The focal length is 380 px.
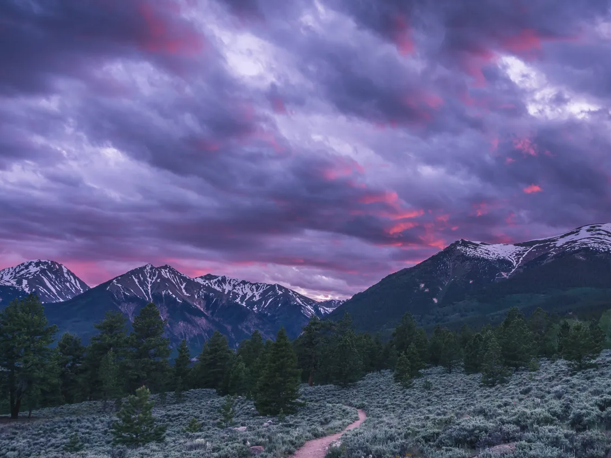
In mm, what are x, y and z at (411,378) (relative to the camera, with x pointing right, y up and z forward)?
(16464, -23178, 57447)

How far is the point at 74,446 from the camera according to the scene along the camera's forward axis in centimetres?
2962

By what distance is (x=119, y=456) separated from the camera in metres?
24.6

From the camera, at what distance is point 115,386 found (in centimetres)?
4740

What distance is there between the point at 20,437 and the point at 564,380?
49.3 meters

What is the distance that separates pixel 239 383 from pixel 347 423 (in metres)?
29.6

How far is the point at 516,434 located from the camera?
14.3 metres

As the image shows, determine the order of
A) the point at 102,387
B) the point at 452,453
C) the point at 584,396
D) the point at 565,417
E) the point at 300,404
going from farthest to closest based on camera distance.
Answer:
the point at 102,387 → the point at 300,404 → the point at 584,396 → the point at 565,417 → the point at 452,453

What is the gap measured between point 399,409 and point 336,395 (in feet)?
65.3

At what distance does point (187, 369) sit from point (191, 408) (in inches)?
782

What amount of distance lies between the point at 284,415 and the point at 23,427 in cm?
2660

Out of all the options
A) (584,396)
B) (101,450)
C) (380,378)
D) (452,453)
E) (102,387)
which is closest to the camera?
(452,453)

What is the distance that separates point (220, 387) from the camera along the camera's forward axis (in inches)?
2365

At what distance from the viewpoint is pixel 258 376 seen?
165 ft

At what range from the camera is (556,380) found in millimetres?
34966

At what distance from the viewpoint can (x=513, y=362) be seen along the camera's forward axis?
181 ft

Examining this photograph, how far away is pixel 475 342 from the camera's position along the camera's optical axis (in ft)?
204

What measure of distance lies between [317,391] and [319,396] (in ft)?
18.2

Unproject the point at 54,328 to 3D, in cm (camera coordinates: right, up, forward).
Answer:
(-3117, -1248, 4831)

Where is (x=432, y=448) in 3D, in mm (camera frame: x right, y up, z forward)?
(5059, -8764, 14771)

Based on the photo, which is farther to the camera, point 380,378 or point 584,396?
point 380,378

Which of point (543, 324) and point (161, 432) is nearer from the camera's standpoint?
point (161, 432)

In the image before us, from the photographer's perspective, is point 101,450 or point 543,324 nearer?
point 101,450
